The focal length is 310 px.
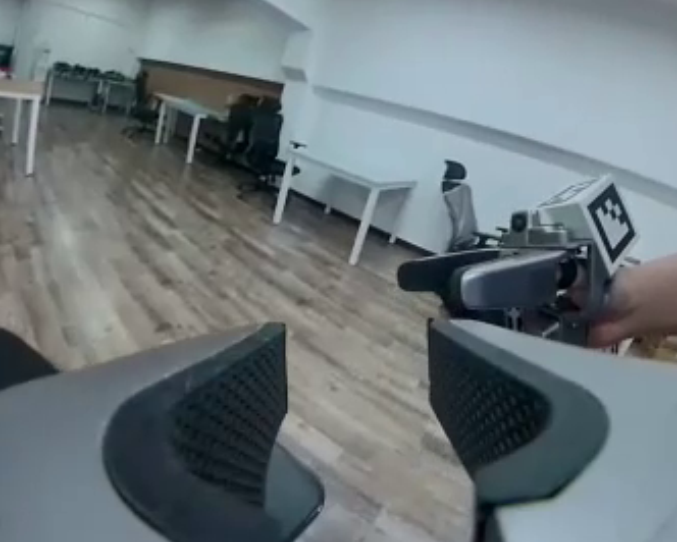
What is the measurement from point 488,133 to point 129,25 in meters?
6.967

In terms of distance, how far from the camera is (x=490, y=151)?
8.456ft

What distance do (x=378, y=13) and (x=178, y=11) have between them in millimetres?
4456

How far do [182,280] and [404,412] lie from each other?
4.584ft

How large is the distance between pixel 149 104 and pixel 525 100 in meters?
5.617

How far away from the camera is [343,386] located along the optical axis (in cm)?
147.5

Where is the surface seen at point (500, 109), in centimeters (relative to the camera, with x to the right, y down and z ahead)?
(153.0, -143.2, 234.3)

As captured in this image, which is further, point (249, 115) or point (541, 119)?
point (249, 115)

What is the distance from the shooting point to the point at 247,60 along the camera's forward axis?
11.965 feet

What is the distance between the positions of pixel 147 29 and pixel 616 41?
7.982 m

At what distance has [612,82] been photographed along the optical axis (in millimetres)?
1751

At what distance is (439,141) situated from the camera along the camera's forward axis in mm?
2788

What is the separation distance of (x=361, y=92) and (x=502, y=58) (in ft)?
5.057

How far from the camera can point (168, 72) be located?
4.619 metres

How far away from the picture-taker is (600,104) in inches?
74.27

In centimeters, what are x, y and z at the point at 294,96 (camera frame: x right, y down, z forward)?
(-58.2, -214.1, 338.1)

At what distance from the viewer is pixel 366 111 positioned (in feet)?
10.102

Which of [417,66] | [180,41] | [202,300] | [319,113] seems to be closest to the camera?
[202,300]

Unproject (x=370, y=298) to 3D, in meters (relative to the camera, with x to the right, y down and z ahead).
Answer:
(0.223, 0.200, 2.240)

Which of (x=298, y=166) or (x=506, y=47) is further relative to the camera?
(x=298, y=166)

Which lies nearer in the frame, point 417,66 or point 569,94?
point 569,94

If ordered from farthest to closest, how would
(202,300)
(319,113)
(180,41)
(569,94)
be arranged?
(180,41)
(319,113)
(569,94)
(202,300)

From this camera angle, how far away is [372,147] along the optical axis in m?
3.168
